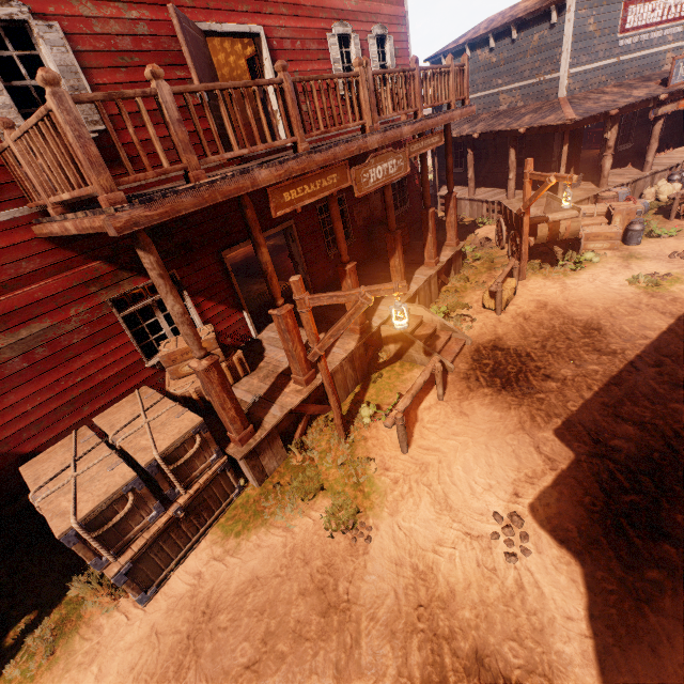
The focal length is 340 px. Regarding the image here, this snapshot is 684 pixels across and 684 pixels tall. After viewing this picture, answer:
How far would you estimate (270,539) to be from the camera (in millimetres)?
5305

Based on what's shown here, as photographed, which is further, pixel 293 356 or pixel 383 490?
pixel 293 356

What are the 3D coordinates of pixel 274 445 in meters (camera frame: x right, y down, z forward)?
(-1.24, 1.89, 6.25)

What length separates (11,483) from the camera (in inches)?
222

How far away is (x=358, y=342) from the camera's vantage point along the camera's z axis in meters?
7.68

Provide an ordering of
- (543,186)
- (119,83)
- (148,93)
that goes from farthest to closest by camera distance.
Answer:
(543,186)
(119,83)
(148,93)

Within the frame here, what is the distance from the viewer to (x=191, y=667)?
415 centimetres

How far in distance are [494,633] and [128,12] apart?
34.3ft

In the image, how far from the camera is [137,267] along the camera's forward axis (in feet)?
21.5

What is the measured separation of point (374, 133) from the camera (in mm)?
6219

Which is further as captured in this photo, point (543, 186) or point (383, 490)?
point (543, 186)

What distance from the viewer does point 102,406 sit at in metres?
6.50

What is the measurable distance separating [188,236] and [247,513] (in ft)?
18.2

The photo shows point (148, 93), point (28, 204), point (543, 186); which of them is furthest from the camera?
point (543, 186)

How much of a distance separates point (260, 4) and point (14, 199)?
662 cm

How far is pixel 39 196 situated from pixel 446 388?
24.7 feet

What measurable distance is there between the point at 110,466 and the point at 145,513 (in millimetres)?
825

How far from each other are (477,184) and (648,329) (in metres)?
13.6

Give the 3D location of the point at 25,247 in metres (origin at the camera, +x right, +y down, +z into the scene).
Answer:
(-4.89, -1.46, 5.27)

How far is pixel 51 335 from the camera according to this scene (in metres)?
5.71

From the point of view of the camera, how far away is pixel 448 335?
330 inches

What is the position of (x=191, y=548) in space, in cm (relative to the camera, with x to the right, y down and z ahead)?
(-237, 326, 539)

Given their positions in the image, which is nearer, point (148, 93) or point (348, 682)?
point (148, 93)
